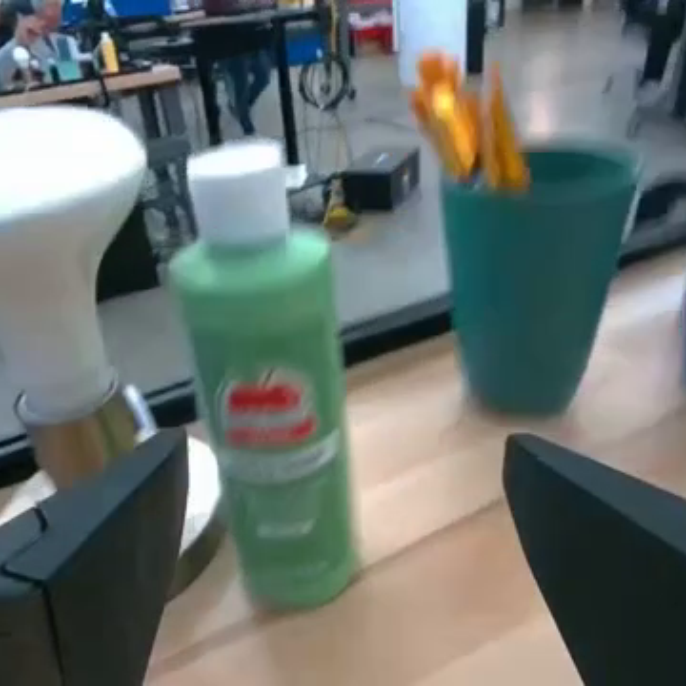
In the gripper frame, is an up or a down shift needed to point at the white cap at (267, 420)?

down

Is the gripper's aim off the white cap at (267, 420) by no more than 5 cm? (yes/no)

yes

